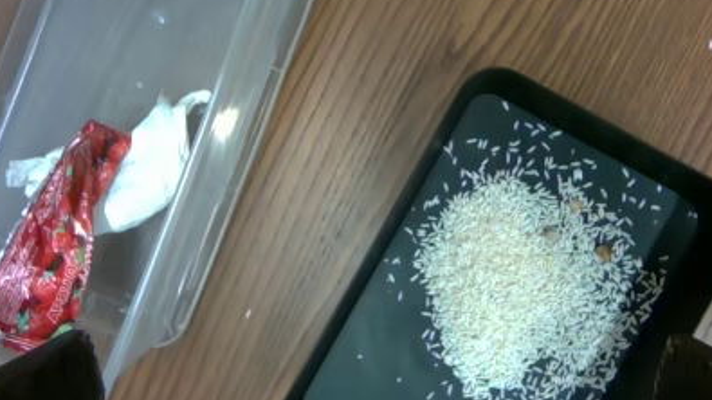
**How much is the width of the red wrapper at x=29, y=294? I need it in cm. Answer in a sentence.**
The red wrapper at x=29, y=294 has a width of 4.4 cm.

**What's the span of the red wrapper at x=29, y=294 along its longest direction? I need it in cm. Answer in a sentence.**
Along its longest axis, the red wrapper at x=29, y=294 measures 13.1 cm.

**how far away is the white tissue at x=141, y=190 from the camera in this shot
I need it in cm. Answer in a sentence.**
In camera coordinates, the white tissue at x=141, y=190 has a depth of 36.3 cm.

